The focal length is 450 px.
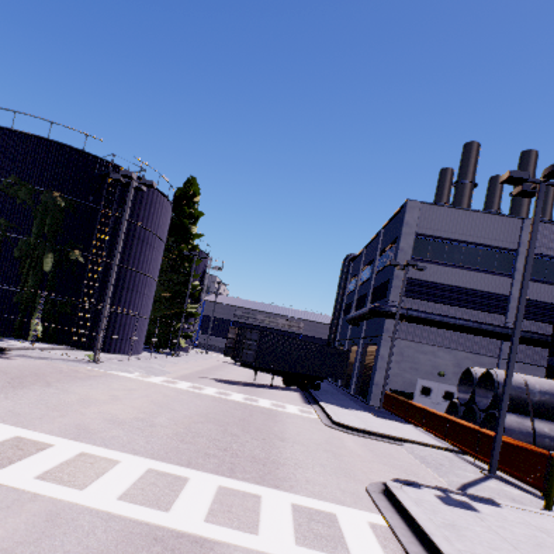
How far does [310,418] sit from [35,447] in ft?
46.0

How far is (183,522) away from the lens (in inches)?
245

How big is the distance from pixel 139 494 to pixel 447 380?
2965 centimetres

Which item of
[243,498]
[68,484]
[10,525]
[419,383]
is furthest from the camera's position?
[419,383]

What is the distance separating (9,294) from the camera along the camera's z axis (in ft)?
81.5

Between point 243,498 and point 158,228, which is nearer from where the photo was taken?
point 243,498

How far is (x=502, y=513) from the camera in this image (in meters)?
9.92

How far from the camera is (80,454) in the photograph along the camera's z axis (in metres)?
8.08

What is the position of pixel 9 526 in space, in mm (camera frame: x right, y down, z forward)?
(-3266, 3045, 4902)

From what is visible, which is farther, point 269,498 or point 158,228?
point 158,228

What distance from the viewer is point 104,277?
28.5m

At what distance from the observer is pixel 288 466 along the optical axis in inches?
427

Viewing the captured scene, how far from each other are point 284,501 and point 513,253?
3124cm

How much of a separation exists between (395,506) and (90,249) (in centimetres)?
2396

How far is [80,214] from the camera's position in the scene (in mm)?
27260

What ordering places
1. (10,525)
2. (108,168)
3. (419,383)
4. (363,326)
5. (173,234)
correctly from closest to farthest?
(10,525), (108,168), (419,383), (363,326), (173,234)

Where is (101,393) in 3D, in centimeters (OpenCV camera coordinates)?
(-622, 412, 1501)

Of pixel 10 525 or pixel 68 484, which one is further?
pixel 68 484

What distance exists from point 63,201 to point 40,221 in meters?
1.84

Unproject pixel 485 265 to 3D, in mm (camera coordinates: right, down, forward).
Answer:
(14582, -643, 34127)

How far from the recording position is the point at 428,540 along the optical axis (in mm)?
7366

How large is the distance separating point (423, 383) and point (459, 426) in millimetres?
13968

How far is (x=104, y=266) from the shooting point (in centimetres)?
2850
